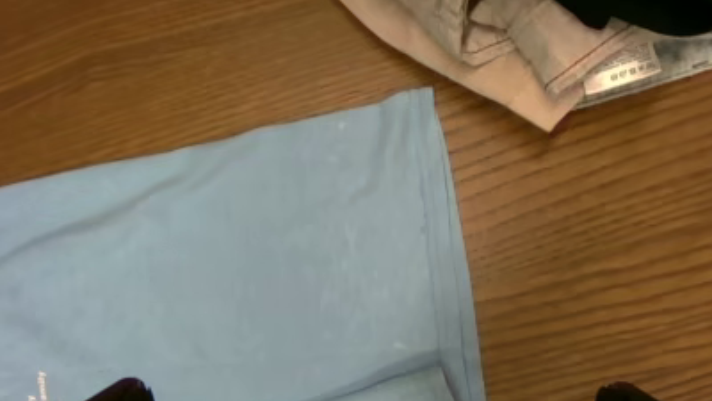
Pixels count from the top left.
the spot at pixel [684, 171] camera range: 334 millimetres
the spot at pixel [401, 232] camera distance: 349 millimetres
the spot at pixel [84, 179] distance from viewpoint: 378 millimetres
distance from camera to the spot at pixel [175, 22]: 385 millimetres
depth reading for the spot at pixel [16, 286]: 374 millimetres
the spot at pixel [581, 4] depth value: 246 millimetres
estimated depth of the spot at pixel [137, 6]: 390 millimetres
